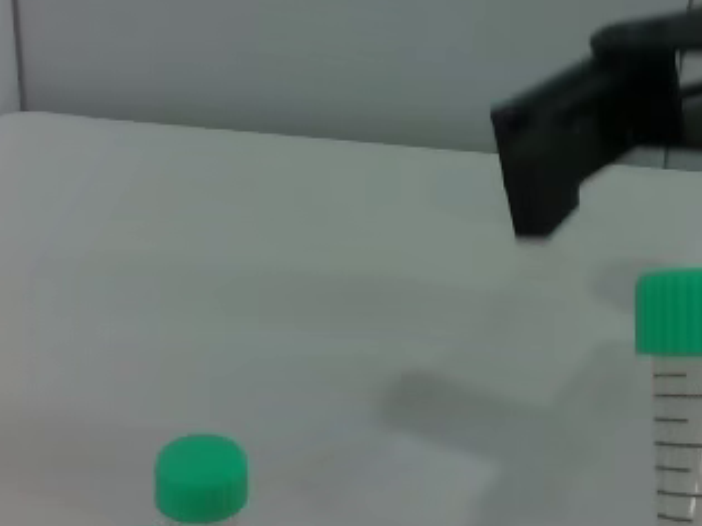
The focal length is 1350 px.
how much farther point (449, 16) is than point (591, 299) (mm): 107
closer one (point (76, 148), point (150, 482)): point (150, 482)
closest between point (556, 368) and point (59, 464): point (59, 464)
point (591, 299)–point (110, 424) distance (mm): 232
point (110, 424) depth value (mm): 509
